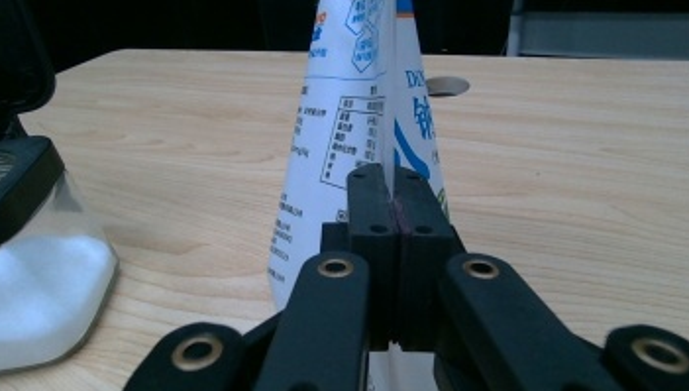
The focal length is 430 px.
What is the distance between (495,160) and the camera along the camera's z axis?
0.28m

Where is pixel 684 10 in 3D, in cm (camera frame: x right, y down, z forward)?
(97.4, -53.0, 119.8)

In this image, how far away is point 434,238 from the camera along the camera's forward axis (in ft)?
0.25

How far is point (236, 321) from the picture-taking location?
7.91 inches

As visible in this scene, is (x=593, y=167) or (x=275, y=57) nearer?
(x=593, y=167)

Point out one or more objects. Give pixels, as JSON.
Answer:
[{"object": "glass jar", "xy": [6, 279]}]

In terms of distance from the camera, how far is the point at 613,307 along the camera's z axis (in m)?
0.18

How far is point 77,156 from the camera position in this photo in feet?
1.22

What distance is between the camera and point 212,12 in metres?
1.36

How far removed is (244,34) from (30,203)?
4.608 ft

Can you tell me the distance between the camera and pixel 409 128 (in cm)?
11.7

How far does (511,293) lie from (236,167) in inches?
10.85

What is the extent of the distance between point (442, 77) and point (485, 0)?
128.8 centimetres

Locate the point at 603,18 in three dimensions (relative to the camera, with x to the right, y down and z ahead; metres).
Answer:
(0.812, -0.554, 1.311)

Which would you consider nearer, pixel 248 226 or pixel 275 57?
pixel 248 226

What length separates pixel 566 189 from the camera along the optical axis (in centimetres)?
24.6

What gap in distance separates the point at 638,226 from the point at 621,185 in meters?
0.04

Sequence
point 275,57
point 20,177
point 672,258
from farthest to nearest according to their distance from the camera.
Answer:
1. point 275,57
2. point 672,258
3. point 20,177
